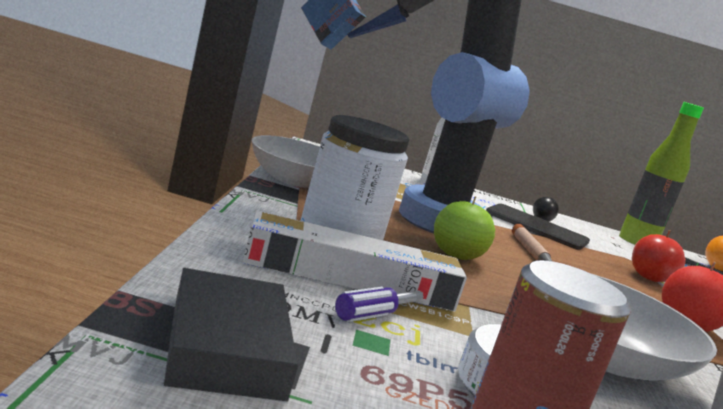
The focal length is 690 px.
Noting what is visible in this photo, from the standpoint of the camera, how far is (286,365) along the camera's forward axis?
0.418 metres

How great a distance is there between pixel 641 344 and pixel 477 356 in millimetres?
250

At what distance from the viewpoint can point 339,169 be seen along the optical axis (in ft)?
2.146

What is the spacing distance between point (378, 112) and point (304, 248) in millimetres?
800

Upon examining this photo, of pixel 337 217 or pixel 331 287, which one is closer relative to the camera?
pixel 331 287

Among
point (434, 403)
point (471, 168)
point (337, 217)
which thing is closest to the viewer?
point (434, 403)

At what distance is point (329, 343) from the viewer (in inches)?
20.20

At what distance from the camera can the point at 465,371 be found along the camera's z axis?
0.503 meters

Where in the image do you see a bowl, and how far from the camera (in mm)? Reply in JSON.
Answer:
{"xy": [289, 152], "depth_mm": 949}

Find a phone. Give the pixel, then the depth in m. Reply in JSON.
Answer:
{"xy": [539, 226], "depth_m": 0.997}

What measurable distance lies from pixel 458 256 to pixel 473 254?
17 millimetres

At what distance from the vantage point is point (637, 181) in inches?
53.43

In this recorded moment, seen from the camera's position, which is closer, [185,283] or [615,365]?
[185,283]

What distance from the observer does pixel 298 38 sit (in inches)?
197.05

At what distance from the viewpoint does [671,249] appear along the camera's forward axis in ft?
2.900

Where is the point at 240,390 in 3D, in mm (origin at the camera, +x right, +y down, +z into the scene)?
(-73, 113, 418)

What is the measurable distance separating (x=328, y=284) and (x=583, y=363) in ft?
0.909

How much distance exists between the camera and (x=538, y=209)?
1.054 meters

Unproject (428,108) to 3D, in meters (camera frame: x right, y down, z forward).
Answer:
(0.132, -0.189, 1.357)
